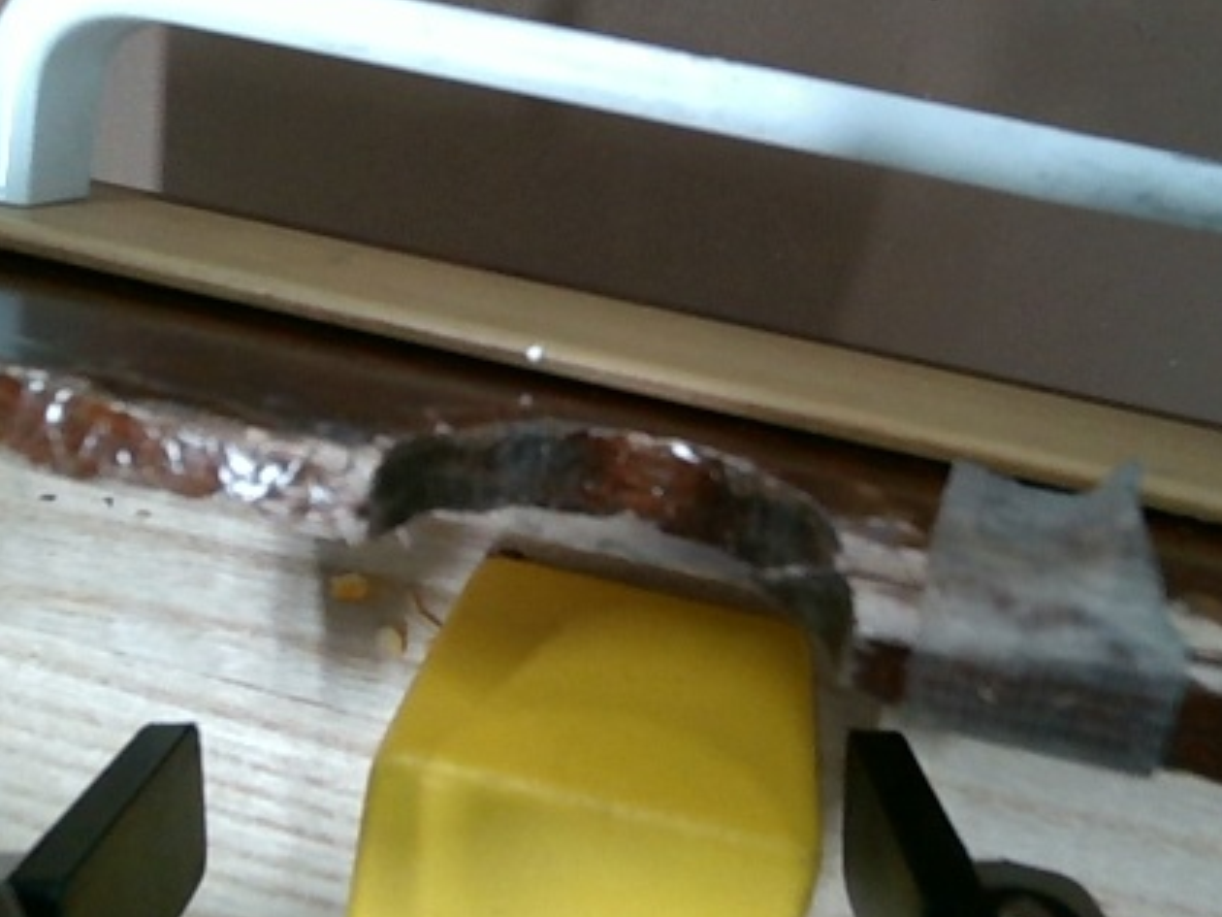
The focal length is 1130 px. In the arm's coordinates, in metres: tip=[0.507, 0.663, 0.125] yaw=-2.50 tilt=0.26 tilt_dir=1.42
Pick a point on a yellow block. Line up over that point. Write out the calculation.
Yellow block: pixel (589, 816)
Going straight down, the gripper lands at: (535, 760)
Offset right in the image: about 0.016 m
Offset up in the image: about 0.023 m (as if seen from straight overhead; perspective puts the point's pixel below the landing spot)
Image right, in the arm's axes = (cos(yaw), sin(yaw)) = (cos(-2.50), sin(-2.50)) = (-0.801, -0.598)
Image up, in the arm's axes = (-sin(yaw), cos(yaw)) = (0.598, -0.801)
Move = offset right * image right + offset up * image up = 0.016 * (-0.801, -0.598) + 0.023 * (0.598, -0.801) = (0.001, -0.028) m
New position = tip + move = (0.507, 0.663) + (0.001, -0.028) = (0.508, 0.635) m
Distance to move = sqrt(0.001^2 + (-0.028)^2) = 0.028 m
Lined up already (within 0.02 m)? 0.028 >= 0.02, so no
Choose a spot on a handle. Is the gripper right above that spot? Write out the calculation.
Handle: pixel (778, 117)
Going straight down, the gripper lands at: (535, 760)
Offset right in the image: about 0.033 m
Offset up in the image: about 0.094 m
Image right, in the arm's axes = (cos(yaw), sin(yaw)) = (cos(-2.50), sin(-2.50)) = (-0.801, -0.598)
Image up, in the arm's axes = (-sin(yaw), cos(yaw)) = (0.598, -0.801)
Move = offset right * image right + offset up * image up = 0.033 * (-0.801, -0.598) + 0.094 * (0.598, -0.801) = (0.030, -0.095) m
New position = tip + move = (0.507, 0.663) + (0.030, -0.095) = (0.537, 0.568) m
Distance to move = sqrt(0.030^2 + (-0.095)^2) = 0.100 m
Lined up (within 0.02 m)? 0.100 >= 0.02, so no
